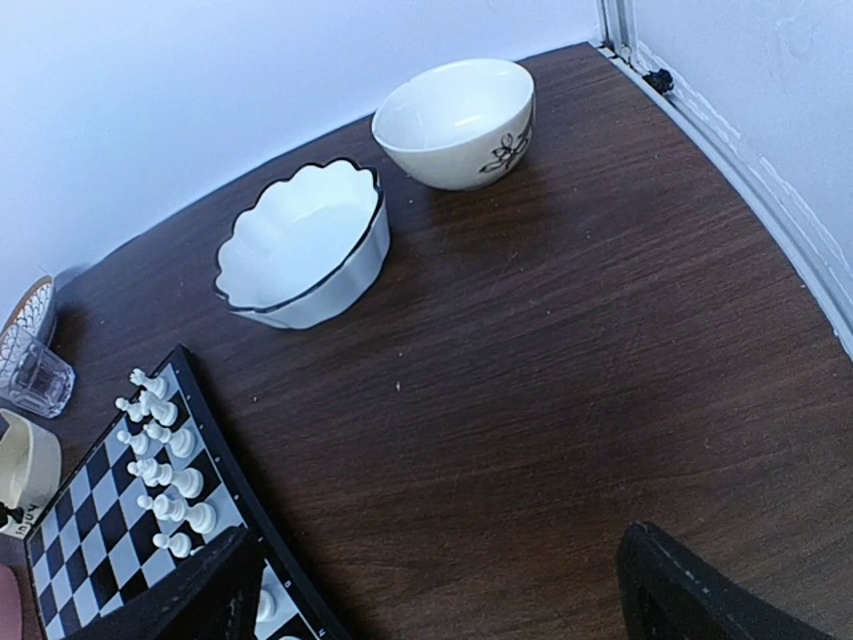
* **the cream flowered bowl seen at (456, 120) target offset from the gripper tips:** Right: 0.016 metres, up: 0.095 metres, forward: 0.305 metres
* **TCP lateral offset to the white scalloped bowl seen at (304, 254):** Left: 0.102 metres
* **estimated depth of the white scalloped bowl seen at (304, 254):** 0.337 metres
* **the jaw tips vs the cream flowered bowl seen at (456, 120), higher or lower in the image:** Lower
